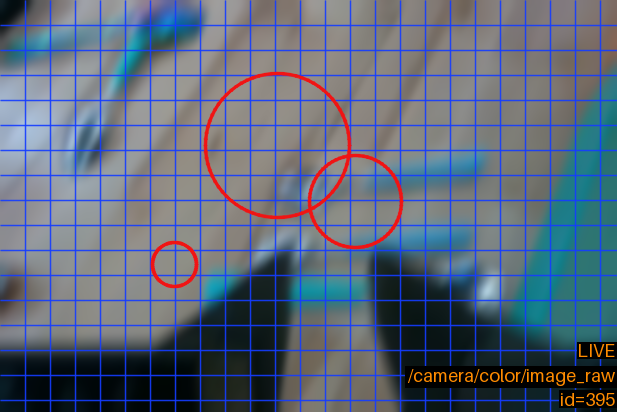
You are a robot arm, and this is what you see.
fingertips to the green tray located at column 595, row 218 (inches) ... 10.1
